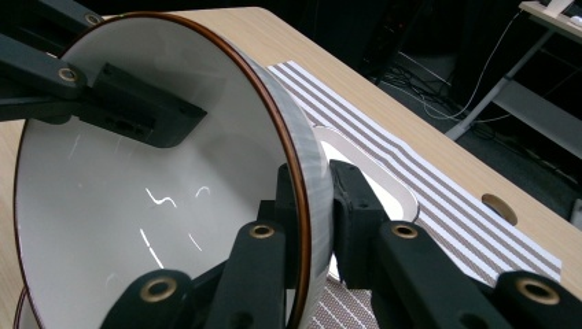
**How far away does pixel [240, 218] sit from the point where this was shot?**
15.9 cm

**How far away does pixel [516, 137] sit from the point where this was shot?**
189.8 cm

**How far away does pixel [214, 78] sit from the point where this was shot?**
11.7 cm

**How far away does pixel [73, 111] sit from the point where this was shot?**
9.7 cm

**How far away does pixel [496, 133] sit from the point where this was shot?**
192.5 cm

